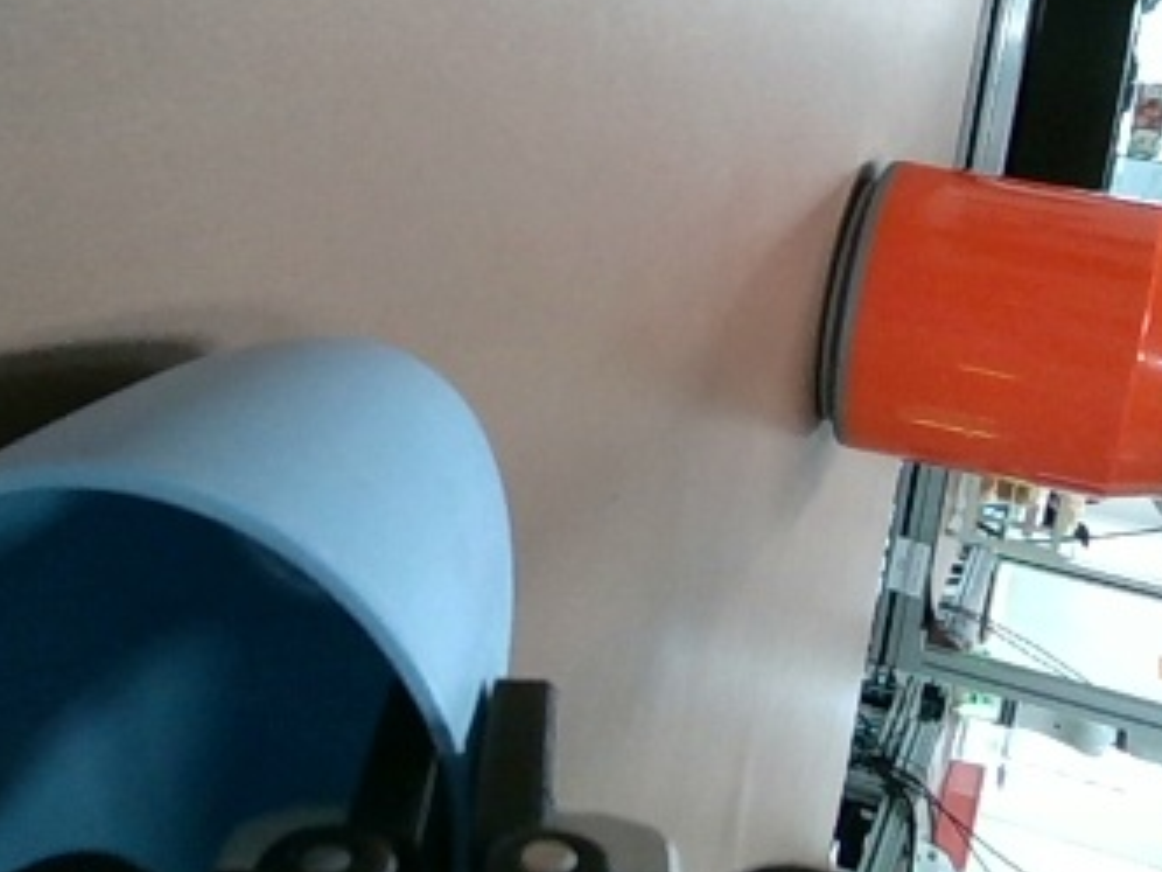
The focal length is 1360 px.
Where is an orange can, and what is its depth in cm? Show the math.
Position in the image: (1020, 330)
Opposite edges: (993, 469), (1047, 187)
Span in pixels = √((1047 - 993)² + (469 - 187)²) = 287 px
True span ≈ 16.4 cm
Distance = focal length × true span / span in pixels = 1360 × 16.4 / 287 = 77.7 cm
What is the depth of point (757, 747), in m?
0.844
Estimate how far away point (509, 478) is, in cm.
37.7
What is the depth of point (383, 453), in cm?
16.5
